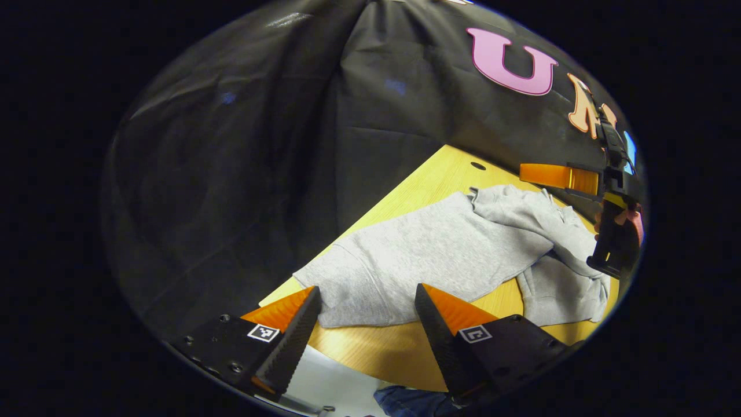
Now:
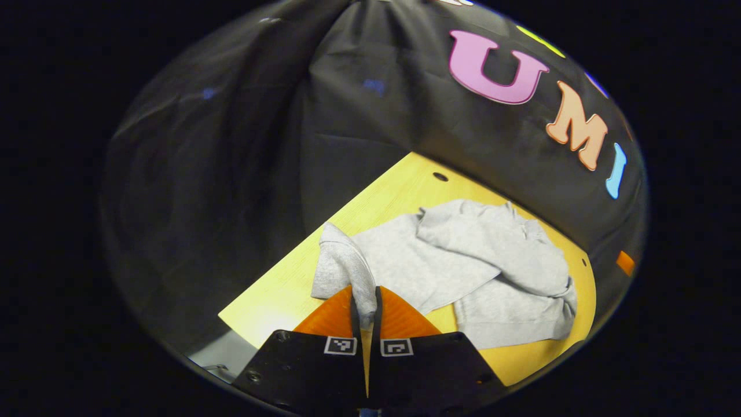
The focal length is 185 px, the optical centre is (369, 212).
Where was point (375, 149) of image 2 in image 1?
[412, 141]
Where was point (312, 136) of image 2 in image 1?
[348, 130]
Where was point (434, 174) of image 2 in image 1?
[472, 163]
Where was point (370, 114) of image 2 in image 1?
[405, 106]
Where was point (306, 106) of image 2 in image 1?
[341, 100]
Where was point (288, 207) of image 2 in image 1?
[324, 200]
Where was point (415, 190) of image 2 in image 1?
[458, 178]
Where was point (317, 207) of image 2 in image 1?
[353, 201]
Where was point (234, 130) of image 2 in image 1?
[272, 119]
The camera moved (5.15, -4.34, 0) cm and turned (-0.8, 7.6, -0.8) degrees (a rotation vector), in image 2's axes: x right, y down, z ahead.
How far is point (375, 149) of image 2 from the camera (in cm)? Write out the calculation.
Match in image 1: (412, 141)
Lens distortion: too large to triangulate
Depth: about 58.0 cm
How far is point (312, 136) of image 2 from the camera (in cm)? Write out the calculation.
Match in image 1: (348, 130)
Lens distortion: too large to triangulate
Depth: about 58.5 cm
